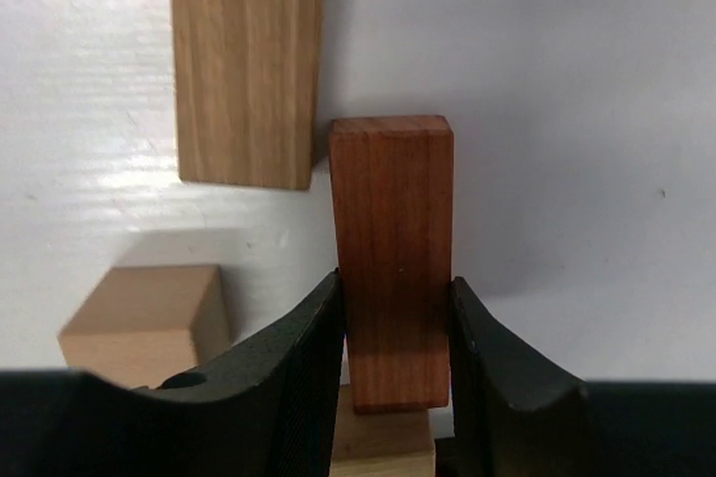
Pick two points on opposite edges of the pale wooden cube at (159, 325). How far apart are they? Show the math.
Physical size ≈ 4.0 cm
Edge pixels: (63, 328), (229, 324)
Size in the image = √((229 − 63)² + (328 − 324)²) = 166 px
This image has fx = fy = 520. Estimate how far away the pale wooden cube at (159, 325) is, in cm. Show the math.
Depth = focal length × physical size ÷ size in the image = 520 × 4.0 ÷ 166 = 12.5 cm
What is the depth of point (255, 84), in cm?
11.0
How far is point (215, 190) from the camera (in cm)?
13.4
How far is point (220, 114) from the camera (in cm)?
11.2
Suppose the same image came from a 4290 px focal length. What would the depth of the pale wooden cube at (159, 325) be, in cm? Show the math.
Depth = focal length × physical size ÷ size in the image = 4290 × 4.0 ÷ 166 = 103.4 cm
